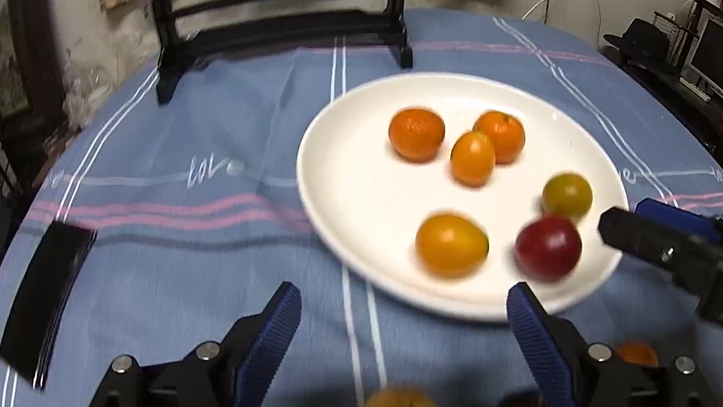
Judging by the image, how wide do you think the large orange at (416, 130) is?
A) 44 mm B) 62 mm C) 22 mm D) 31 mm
A)
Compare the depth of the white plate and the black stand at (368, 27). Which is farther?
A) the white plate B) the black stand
B)
